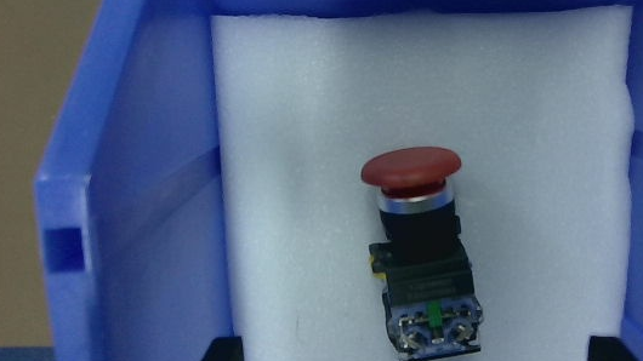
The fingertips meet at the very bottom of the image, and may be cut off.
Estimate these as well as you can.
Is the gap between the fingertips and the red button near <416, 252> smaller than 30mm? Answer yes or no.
No.
